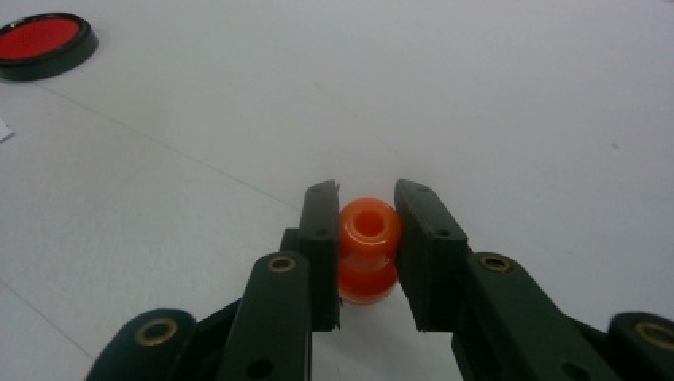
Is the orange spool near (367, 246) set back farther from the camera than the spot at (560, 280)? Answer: no
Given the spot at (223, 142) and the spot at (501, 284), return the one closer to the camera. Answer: the spot at (501, 284)
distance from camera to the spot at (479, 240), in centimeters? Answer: about 15.5 centimeters
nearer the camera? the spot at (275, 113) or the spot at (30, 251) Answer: the spot at (30, 251)
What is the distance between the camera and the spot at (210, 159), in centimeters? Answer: about 18.6 centimeters
